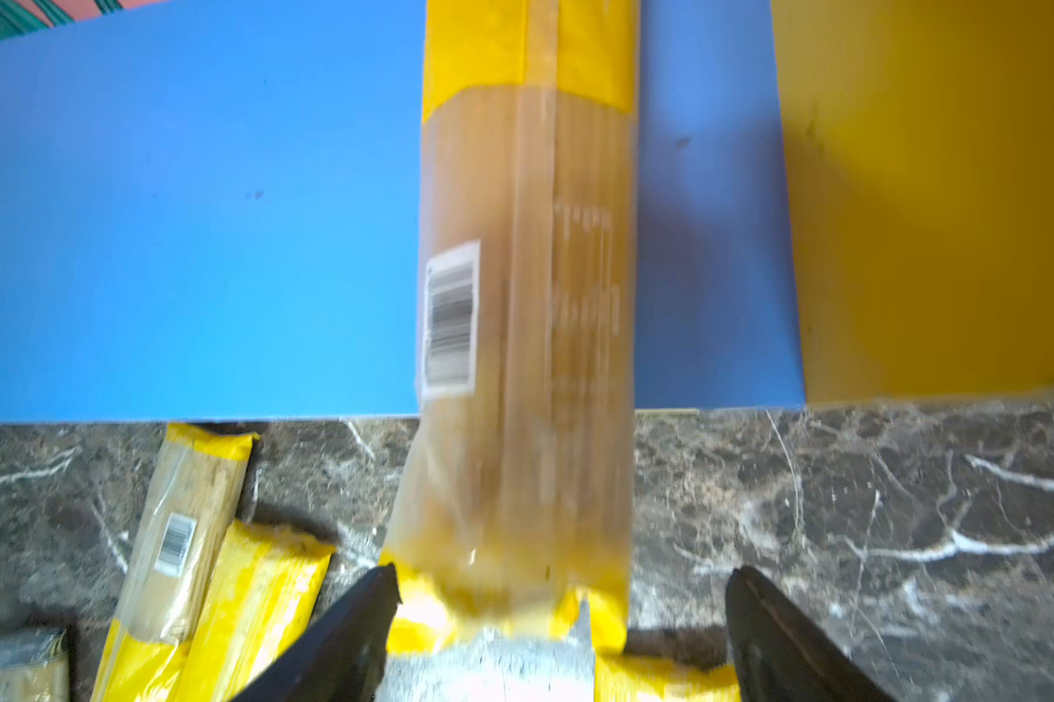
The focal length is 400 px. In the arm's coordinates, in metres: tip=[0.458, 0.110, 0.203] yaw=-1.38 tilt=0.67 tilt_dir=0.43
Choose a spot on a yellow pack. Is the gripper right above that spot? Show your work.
Yellow pack: at (272, 563)
Spot straight below the gripper: (564, 576)
Offset right in the image ≈ -0.239 m
Offset up in the image ≈ -0.051 m, after correcting for the viewing angle (in raw pixels, the point is above the landing spot)
Image right, in the arm's axes = (cos(yaw), sin(yaw)) = (cos(-1.38), sin(-1.38)) = (0.190, -0.982)
Image up, in the arm's axes = (-sin(yaw), cos(yaw)) = (0.982, 0.190)
Move = offset right × image right + offset up × image up = -0.239 × (0.190, -0.982) + (-0.051) × (0.982, 0.190) = (-0.095, 0.225) m
New position = tip + move = (0.458, 0.110) + (-0.095, 0.225) = (0.363, 0.335) m
Distance to move = √((-0.095)² + 0.225²) = 0.244 m
Lined up (within 0.02 m)? 0.244 ≥ 0.02, so no
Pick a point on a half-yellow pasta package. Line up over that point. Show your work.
Half-yellow pasta package: at (499, 79)
Spot straight below the gripper: (564, 576)
Offset right in the image ≈ -0.017 m
Offset up in the image ≈ 0.125 m
Image right, in the arm's axes = (cos(yaw), sin(yaw)) = (cos(-1.38), sin(-1.38)) = (0.190, -0.982)
Image up, in the arm's axes = (-sin(yaw), cos(yaw)) = (0.982, 0.190)
Move = offset right × image right + offset up × image up = -0.017 × (0.190, -0.982) + 0.125 × (0.982, 0.190) = (0.120, 0.040) m
New position = tip + move = (0.458, 0.110) + (0.120, 0.040) = (0.578, 0.150) m
Distance to move = √(0.120² + 0.040²) = 0.126 m
Lined up before moving (within 0.02 m)? 0.126 ≥ 0.02, so no
